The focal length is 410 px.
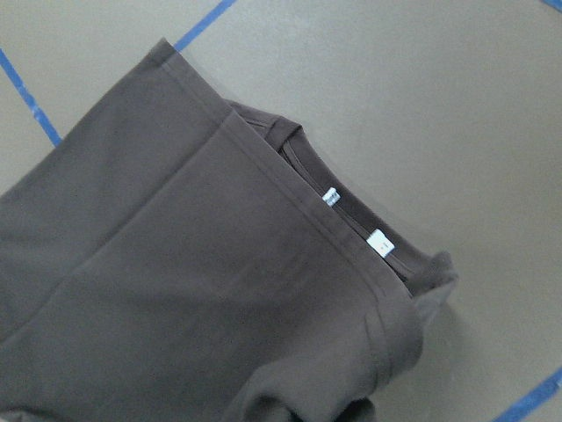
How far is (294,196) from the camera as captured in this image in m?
0.332

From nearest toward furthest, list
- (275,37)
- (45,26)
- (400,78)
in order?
(400,78) → (275,37) → (45,26)

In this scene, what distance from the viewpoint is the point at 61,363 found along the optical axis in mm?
352

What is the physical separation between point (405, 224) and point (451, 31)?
162mm

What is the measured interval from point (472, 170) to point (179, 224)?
240mm

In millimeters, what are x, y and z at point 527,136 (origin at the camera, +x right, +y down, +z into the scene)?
(182, -54, 301)

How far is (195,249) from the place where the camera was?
343 millimetres

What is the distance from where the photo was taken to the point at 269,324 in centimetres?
31.9

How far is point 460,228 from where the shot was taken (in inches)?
11.84

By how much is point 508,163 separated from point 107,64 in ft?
1.210

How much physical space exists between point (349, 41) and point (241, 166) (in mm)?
140

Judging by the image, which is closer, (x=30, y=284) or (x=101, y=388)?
(x=101, y=388)

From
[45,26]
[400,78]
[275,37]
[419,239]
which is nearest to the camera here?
[419,239]

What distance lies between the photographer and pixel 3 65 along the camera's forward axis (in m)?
0.428

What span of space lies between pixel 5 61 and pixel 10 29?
0.126 feet

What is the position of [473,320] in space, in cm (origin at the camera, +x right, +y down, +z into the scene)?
(13.6, 7.9, 28.8)

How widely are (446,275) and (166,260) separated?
0.224 meters

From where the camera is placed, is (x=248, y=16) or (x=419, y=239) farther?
(x=248, y=16)

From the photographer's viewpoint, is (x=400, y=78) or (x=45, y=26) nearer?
(x=400, y=78)

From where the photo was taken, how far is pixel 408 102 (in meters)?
0.325

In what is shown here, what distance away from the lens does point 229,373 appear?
1.049 feet

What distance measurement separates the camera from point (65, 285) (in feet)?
1.192

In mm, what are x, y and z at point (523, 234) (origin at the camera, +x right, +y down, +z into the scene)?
(173, 18, 291)
